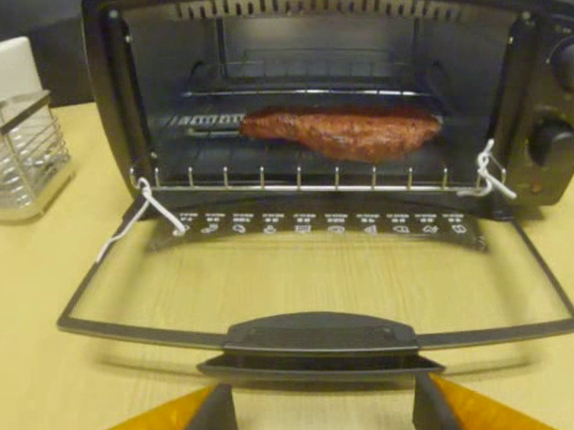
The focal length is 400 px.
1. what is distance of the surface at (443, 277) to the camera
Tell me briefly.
24.7 cm or so.
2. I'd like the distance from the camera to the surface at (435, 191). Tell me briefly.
I'd estimate 29.0 cm.
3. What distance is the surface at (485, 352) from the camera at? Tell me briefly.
20.0 cm from the camera.
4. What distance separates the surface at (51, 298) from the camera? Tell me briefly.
25.1 cm.
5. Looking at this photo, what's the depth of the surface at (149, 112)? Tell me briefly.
Looks like 27.3 cm.
